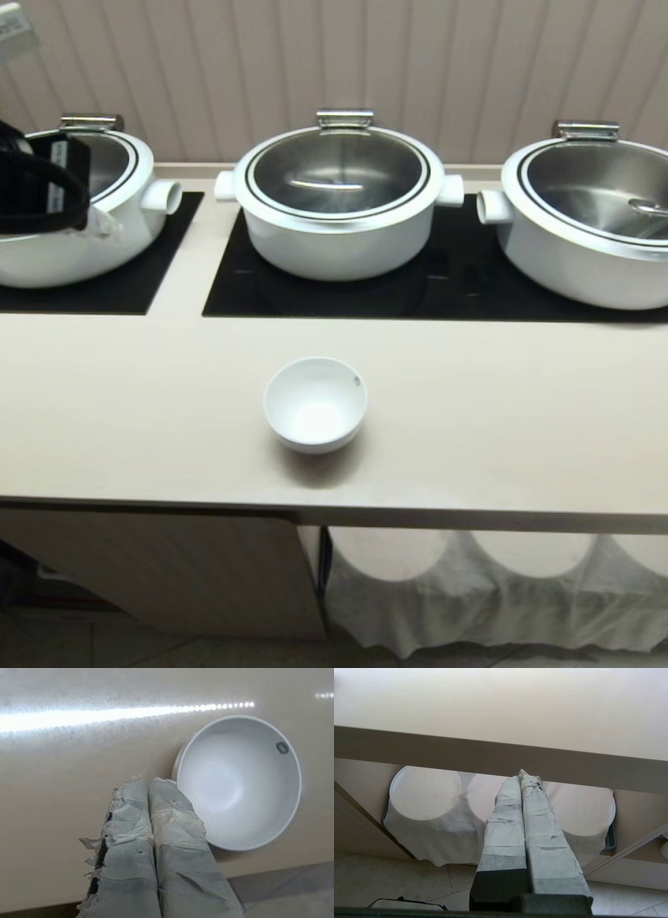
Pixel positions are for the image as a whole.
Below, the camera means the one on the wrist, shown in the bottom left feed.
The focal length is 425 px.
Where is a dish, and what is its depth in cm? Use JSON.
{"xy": [238, 780], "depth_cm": 40.8}
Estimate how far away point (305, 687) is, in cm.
44.0
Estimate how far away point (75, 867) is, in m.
0.400
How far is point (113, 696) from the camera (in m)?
0.402
